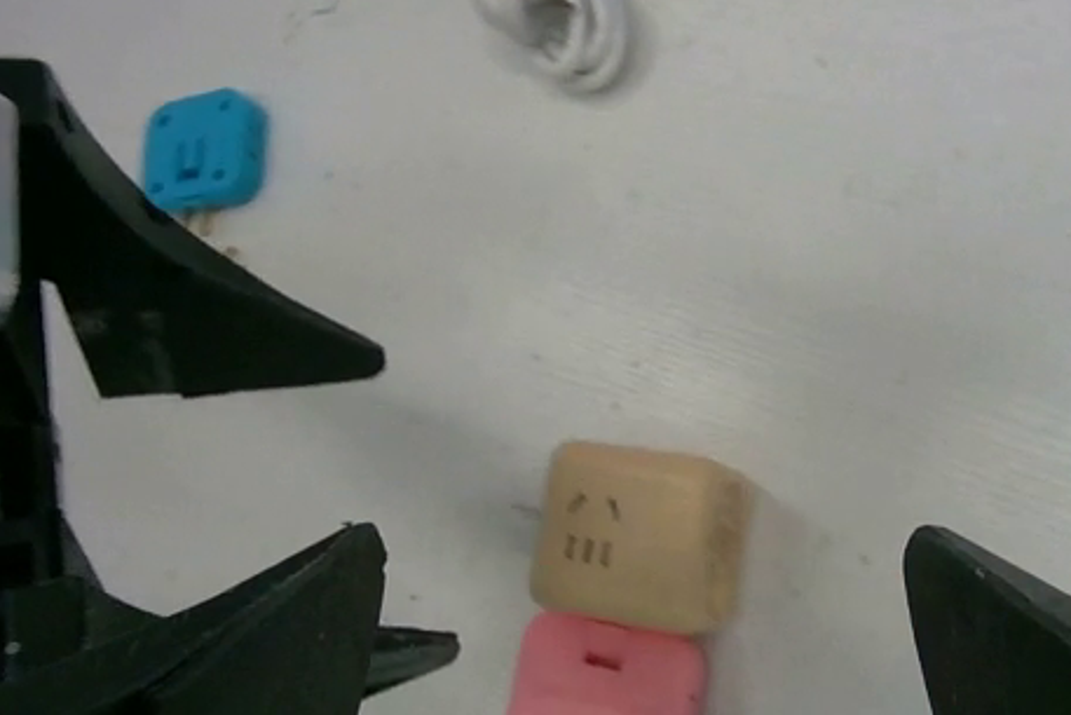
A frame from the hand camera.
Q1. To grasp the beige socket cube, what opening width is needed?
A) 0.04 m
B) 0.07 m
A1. B

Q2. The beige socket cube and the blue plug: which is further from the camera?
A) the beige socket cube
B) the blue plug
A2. B

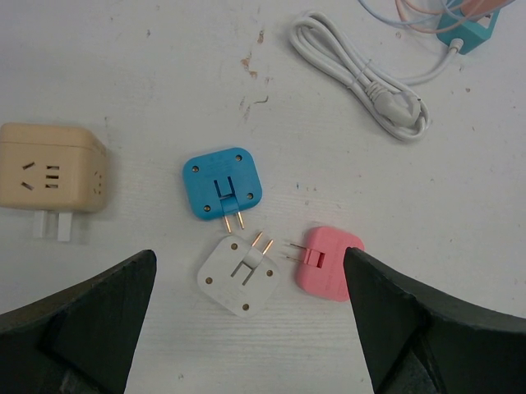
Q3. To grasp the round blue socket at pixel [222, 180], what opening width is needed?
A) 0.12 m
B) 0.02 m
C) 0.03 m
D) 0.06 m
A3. D

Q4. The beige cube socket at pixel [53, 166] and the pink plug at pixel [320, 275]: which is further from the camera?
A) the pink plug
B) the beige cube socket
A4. A

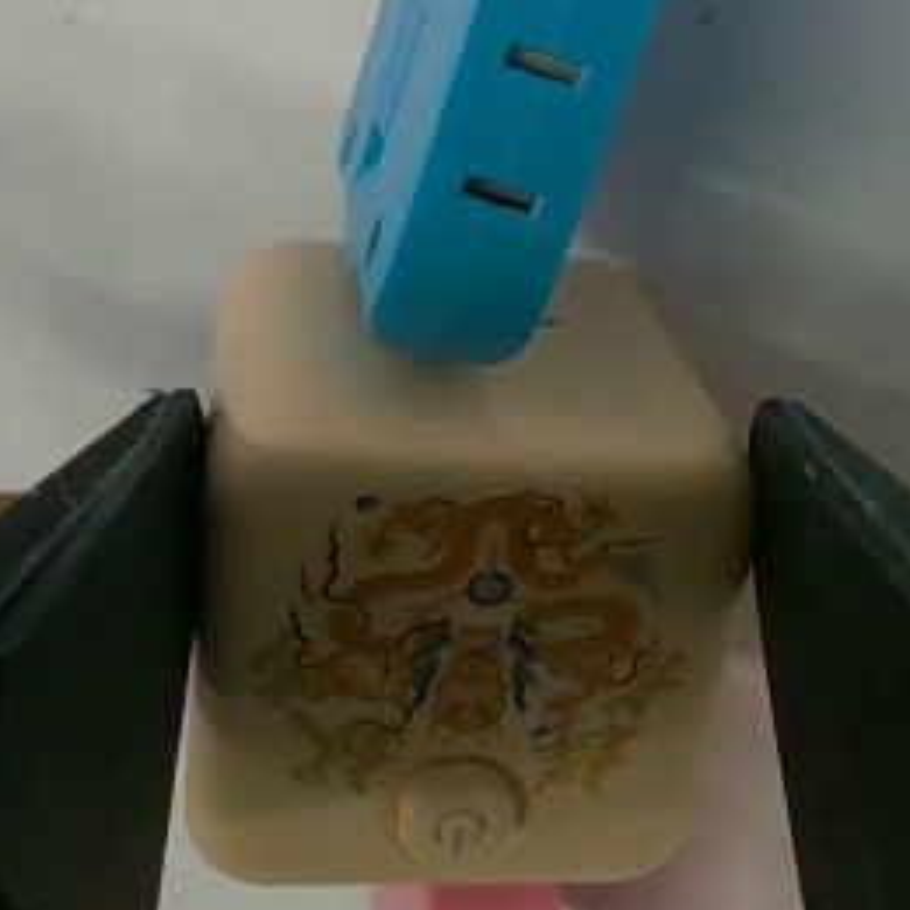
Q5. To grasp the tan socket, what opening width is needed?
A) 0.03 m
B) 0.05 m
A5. B

